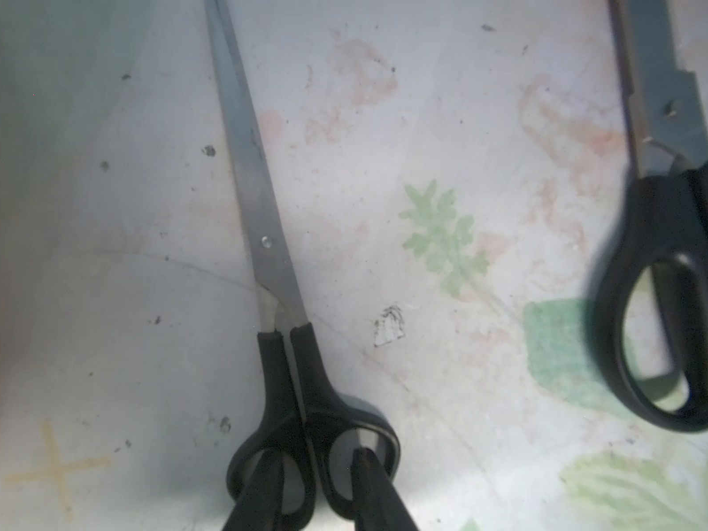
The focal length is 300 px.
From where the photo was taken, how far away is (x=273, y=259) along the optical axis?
0.281 ft

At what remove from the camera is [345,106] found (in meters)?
0.087

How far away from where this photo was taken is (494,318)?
97mm

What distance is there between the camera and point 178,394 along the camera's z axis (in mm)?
82

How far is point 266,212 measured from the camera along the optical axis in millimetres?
85

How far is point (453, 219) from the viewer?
0.093 metres

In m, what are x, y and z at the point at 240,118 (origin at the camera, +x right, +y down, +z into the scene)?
(-0.032, -0.038, 0.082)

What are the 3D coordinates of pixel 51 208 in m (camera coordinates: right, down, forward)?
(-0.085, -0.015, 0.074)

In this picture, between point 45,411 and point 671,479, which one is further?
point 671,479

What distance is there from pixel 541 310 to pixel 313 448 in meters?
0.080

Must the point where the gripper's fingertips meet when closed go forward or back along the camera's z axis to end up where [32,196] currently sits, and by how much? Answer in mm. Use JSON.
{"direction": "back", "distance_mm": 19}

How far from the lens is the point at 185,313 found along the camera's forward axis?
0.082m

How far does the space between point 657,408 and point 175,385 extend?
0.149 m

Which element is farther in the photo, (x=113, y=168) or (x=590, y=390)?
(x=590, y=390)

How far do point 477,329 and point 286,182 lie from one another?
71mm

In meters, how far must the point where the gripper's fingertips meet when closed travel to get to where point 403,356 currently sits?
0.038

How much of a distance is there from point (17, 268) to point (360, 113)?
0.106 meters

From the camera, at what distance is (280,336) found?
0.085 meters

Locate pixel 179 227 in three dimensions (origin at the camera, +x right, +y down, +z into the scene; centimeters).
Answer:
(-5.0, -1.0, 8.1)

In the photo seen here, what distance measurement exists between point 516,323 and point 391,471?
0.058 metres

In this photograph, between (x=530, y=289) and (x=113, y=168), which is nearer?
(x=113, y=168)

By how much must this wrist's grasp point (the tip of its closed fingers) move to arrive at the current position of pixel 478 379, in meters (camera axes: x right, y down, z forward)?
(0.050, -0.021, 0.005)

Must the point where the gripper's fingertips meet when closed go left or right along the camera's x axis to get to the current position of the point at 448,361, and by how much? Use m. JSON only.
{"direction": "right", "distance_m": 0.040}

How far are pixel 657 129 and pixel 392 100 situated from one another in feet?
0.261

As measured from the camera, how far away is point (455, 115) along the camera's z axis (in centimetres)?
9.2
